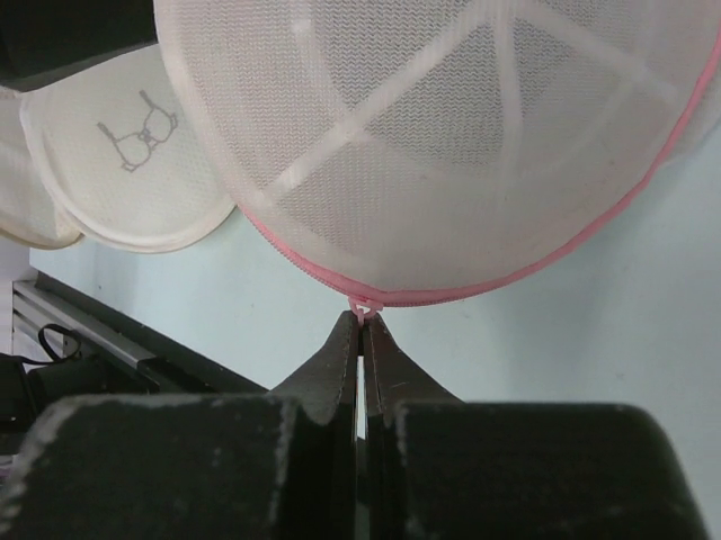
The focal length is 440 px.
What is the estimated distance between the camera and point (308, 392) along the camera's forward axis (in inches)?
3.21

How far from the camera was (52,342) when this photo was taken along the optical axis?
19.30 inches

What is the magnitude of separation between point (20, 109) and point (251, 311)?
0.219 m

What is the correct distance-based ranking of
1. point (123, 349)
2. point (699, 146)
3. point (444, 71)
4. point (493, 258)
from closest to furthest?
point (444, 71)
point (493, 258)
point (699, 146)
point (123, 349)

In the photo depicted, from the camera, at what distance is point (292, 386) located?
3.36 inches

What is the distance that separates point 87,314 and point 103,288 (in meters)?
0.064

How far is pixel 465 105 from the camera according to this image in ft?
0.335

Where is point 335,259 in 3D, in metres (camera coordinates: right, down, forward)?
(-0.008, -0.004, 0.122)

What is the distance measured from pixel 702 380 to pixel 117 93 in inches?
15.02

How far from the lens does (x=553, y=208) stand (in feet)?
0.384

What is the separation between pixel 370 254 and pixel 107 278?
1.466 feet

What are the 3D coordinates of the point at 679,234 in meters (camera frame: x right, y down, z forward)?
(0.125, -0.015, 0.173)

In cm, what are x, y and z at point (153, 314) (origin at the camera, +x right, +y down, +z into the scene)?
(-20.1, 3.9, 41.6)

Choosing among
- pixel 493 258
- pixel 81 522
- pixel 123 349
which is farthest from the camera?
pixel 123 349

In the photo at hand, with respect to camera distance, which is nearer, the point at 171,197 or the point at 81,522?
the point at 81,522

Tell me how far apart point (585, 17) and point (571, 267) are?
0.394ft

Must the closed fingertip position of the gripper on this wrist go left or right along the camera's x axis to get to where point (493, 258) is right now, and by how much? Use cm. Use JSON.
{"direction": "right", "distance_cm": 3.6}

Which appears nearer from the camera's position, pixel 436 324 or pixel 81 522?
pixel 81 522

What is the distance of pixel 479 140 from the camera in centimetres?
10.6

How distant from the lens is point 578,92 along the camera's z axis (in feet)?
0.347

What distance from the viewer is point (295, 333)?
303 mm

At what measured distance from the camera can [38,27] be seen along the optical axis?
0.175 metres

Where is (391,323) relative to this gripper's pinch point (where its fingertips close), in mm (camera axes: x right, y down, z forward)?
(16, 12, 107)

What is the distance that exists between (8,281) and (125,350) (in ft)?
1.154

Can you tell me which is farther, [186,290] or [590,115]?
[186,290]

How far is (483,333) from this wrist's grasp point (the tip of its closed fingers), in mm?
97

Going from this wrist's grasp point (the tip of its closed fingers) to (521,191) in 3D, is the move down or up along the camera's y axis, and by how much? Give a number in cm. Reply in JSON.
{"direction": "up", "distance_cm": 3.8}
